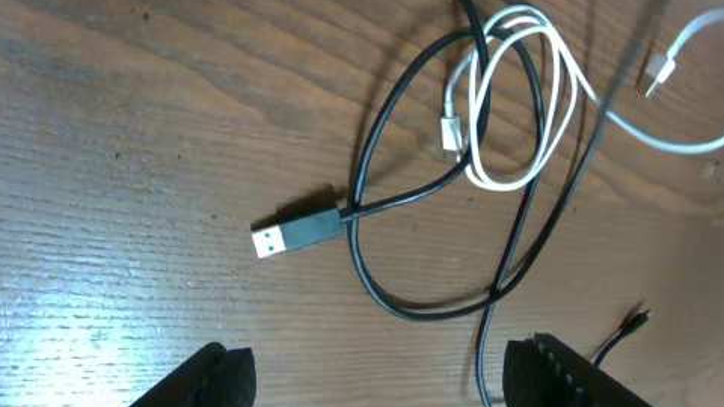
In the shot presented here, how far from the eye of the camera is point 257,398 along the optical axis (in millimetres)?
244

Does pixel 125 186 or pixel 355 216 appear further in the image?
pixel 355 216

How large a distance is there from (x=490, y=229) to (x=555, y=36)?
11.6 cm

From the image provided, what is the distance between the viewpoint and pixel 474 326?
1.023 ft

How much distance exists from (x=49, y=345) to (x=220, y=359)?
142mm

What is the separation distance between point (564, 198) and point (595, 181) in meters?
0.03

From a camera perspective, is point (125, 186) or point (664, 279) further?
point (664, 279)

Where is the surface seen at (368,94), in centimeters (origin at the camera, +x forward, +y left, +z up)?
(22.5, -0.3, 5.0)

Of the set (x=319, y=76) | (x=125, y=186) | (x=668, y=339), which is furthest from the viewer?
(x=668, y=339)

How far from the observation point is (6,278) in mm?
175

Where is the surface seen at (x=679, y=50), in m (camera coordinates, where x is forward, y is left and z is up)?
(0.340, -0.228, 0.110)

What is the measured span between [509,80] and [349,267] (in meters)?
0.13

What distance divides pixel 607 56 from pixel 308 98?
206 millimetres

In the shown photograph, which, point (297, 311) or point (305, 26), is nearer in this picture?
point (305, 26)

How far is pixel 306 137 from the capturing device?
21.6 cm

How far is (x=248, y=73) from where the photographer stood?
0.641 feet

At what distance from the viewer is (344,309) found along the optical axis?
0.26 metres

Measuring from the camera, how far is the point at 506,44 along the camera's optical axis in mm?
250

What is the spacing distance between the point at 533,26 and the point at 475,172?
0.278ft

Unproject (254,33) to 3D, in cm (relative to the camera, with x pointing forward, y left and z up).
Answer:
(19.2, 4.2, 6.7)

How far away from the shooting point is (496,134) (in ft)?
0.90

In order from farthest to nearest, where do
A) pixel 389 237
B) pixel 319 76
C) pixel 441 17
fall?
1. pixel 389 237
2. pixel 441 17
3. pixel 319 76

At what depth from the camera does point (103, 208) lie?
7.23 inches
